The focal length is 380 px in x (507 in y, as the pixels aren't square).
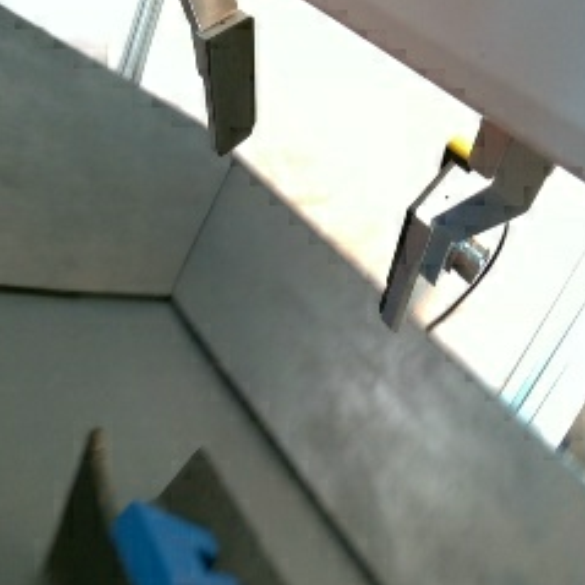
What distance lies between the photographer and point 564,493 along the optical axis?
37.4 centimetres

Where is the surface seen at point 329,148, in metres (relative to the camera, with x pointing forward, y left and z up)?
(0.638, -0.061, 0.180)

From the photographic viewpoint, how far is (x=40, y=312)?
352 millimetres

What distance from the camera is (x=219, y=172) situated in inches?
23.13

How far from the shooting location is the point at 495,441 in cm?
39.7

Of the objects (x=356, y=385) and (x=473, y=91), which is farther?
(x=356, y=385)

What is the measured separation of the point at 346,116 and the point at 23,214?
0.47m

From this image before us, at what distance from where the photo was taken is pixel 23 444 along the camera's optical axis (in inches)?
10.00

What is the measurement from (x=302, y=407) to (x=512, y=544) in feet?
0.71

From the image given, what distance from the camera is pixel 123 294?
0.44 metres

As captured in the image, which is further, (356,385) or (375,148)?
(375,148)

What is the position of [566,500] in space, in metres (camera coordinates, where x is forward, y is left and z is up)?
(0.371, -0.261, -0.149)

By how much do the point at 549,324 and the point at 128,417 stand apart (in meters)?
0.46

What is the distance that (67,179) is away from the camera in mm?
391

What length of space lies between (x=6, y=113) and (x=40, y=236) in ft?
0.29

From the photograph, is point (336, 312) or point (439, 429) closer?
point (439, 429)

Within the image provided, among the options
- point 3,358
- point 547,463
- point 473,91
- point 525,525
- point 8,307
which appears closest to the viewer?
point 473,91

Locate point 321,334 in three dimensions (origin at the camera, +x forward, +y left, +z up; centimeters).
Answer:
(46.2, -3.5, -3.7)

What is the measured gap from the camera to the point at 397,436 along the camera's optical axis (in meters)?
0.40

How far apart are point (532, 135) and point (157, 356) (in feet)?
1.30

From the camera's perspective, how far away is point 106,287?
419 mm

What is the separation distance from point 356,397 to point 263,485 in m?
0.13

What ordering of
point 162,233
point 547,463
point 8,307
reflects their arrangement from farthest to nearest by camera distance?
point 162,233, point 547,463, point 8,307
